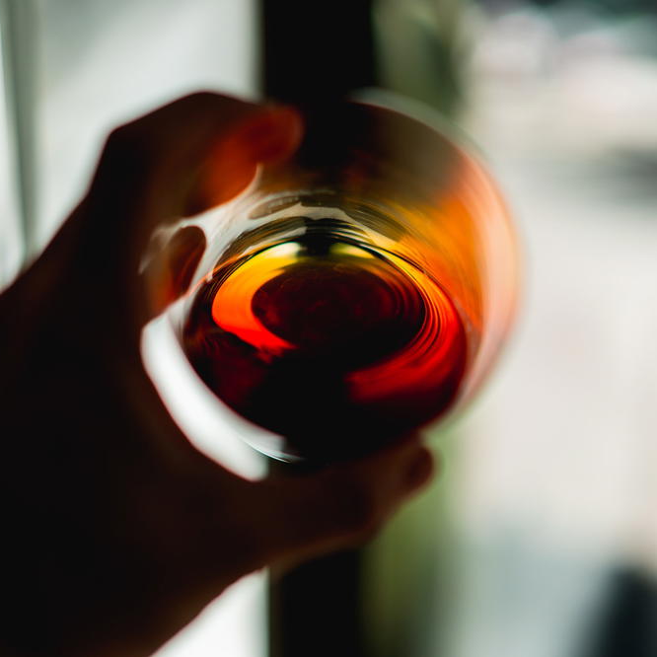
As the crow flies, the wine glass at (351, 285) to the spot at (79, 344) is 0.062m.
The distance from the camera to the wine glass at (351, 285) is 0.252m.
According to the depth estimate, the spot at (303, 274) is 0.250m from the camera.
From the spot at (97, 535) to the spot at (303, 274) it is 0.071m.
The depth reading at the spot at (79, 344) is 0.223m.
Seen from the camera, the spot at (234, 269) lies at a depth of 0.250m.
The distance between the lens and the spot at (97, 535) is 0.225m.
